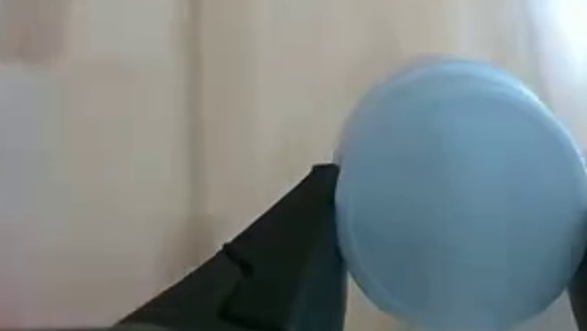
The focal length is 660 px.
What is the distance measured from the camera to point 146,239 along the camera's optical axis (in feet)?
0.980

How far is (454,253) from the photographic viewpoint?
8.8 cm

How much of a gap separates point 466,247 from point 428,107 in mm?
20

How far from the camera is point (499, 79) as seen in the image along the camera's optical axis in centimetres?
8.6

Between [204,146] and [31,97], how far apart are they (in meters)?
0.074

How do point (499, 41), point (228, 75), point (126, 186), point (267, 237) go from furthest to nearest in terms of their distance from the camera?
point (499, 41)
point (228, 75)
point (126, 186)
point (267, 237)

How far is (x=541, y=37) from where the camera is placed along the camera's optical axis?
1.319ft

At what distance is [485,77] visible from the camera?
86 mm

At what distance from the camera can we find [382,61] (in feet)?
1.172

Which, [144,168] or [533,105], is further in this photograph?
[144,168]

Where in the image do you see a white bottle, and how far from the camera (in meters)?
(462, 194), 0.087 meters

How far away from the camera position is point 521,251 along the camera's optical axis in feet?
0.286

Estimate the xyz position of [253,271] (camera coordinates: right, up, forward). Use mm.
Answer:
(-4, -11, 73)

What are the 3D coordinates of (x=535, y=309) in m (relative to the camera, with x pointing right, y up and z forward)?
(0.033, -0.020, 0.089)

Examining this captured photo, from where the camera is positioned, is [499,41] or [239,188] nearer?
[239,188]

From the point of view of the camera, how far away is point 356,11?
358 mm

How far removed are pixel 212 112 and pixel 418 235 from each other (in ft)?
0.787
